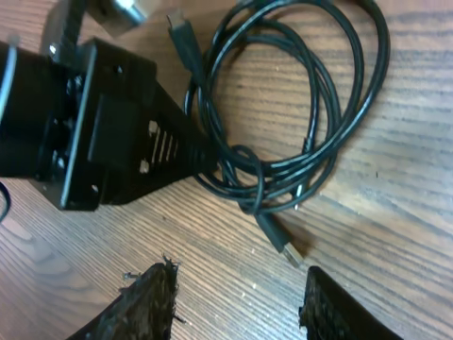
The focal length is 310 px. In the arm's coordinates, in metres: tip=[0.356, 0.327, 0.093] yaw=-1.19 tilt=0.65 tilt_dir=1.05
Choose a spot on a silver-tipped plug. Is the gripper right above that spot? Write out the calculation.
Silver-tipped plug: pixel (280, 239)
Spot straight below the gripper: (314, 236)
Error right in the image ≈ -0.019 m
Error up in the image ≈ -0.002 m
Image right, in the arm's axes = (cos(yaw), sin(yaw)) = (cos(-1.19), sin(-1.19)) = (0.372, -0.928)
Image up, in the arm's axes = (-sin(yaw), cos(yaw)) = (0.928, 0.372)
Move = error right × image right + error up × image up = -0.019 × (0.372, -0.928) + (-0.002) × (0.928, 0.372) = (-0.009, 0.017) m
New position = tip + move = (0.356, 0.327) + (-0.009, 0.017) = (0.347, 0.344) m
Length of the move = √((-0.009)² + 0.017²) = 0.019 m
Lined up (within 0.02 m)? 0.019 < 0.02, so yes
